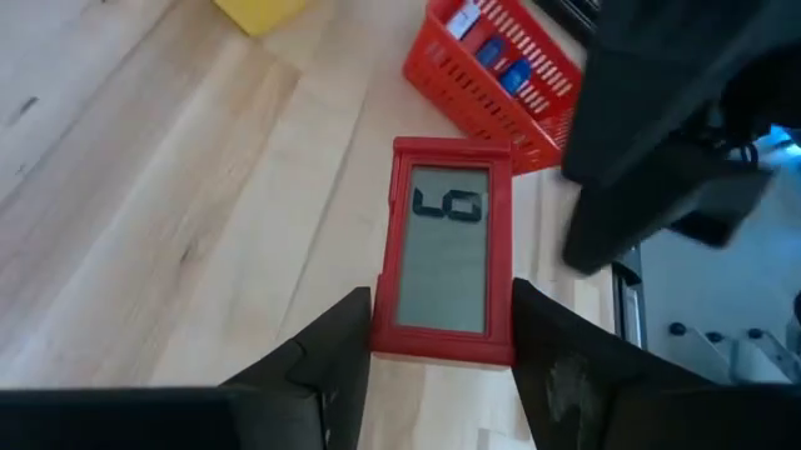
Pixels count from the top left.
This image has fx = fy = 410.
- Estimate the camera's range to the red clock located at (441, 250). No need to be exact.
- 11 cm
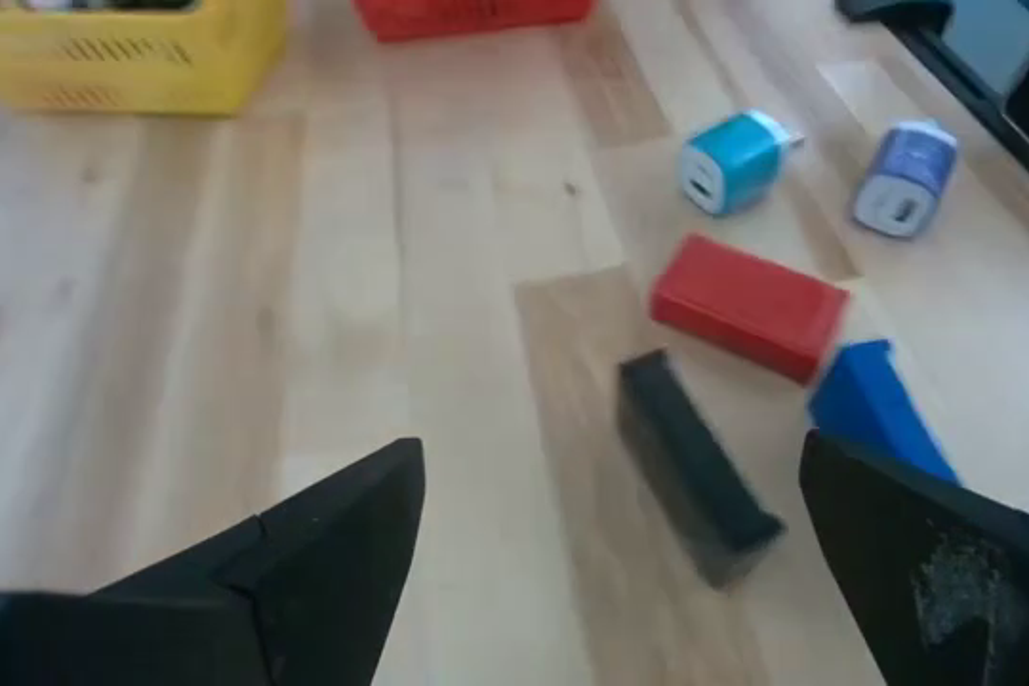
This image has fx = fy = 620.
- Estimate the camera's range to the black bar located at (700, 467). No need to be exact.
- 16 cm
